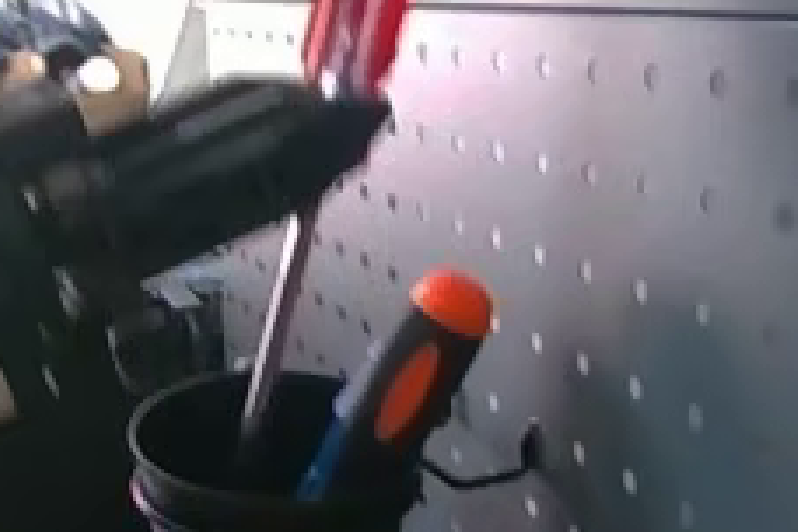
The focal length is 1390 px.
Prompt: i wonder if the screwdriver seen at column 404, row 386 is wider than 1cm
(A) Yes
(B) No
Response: A

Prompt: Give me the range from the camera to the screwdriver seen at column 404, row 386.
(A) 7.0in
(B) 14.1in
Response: B

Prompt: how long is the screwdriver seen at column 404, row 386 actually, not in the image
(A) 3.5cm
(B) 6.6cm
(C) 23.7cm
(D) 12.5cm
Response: B

